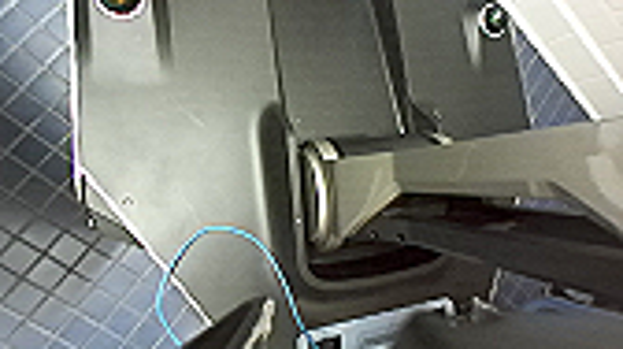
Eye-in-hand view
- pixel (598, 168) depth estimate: 126 mm
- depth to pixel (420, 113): 480 mm
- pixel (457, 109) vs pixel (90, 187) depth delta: 154 mm
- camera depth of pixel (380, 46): 520 mm
